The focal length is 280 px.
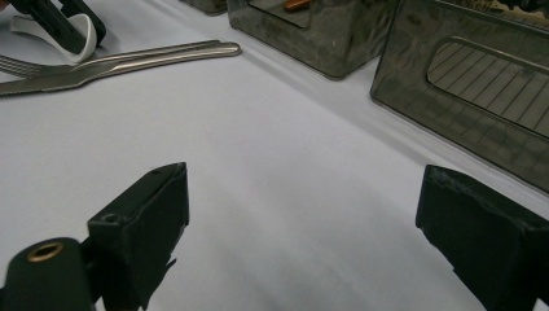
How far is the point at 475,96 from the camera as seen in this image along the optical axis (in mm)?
212

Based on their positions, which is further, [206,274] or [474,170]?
[474,170]

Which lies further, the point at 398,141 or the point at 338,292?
the point at 398,141

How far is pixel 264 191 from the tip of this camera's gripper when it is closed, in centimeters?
5.1

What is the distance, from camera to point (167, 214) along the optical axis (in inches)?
3.03

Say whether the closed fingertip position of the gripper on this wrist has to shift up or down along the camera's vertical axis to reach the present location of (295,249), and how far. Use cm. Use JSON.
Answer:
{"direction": "down", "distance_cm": 3.9}

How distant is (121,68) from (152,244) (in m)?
0.22

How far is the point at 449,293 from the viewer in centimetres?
12.2

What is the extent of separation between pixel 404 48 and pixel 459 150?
0.07 metres

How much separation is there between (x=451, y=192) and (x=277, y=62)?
200 millimetres

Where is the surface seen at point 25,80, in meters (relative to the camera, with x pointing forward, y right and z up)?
(0.227, -0.202, 0.061)

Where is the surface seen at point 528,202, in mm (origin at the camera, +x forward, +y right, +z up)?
(150, 137, -25)

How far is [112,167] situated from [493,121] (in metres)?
0.23

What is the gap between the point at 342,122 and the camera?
196mm

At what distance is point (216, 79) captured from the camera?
0.765 feet

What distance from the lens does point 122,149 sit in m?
0.18

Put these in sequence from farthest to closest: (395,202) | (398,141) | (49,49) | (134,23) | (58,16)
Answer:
1. (134,23)
2. (49,49)
3. (58,16)
4. (398,141)
5. (395,202)

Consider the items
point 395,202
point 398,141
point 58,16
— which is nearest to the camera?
point 395,202

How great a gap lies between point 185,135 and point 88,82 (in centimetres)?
11.5

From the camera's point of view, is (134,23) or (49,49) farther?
(134,23)

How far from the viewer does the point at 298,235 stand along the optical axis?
0.14m

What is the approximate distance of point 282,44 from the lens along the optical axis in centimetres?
25.1

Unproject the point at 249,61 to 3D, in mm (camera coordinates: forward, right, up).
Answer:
(251, -22, 84)

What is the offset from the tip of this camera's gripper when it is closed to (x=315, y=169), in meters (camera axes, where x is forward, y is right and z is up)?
(0.057, 0.016, -0.002)

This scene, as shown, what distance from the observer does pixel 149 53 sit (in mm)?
255

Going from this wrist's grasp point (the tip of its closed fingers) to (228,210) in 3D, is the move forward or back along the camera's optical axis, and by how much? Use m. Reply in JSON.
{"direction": "forward", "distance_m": 0.039}

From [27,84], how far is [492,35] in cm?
31.7
